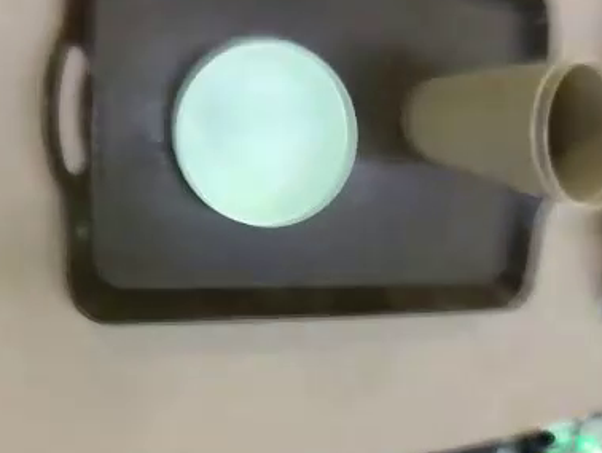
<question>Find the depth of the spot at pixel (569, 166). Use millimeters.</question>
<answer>About 377 mm</answer>
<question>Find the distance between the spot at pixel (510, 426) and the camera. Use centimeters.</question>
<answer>About 64.3 cm</answer>
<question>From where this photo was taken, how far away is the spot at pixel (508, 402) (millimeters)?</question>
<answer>About 633 mm</answer>
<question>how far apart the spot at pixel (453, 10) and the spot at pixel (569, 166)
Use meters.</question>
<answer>About 0.189 m</answer>
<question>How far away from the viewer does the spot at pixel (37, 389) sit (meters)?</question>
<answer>About 0.392 m</answer>
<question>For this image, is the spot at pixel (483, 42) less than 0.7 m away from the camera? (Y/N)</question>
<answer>Y</answer>
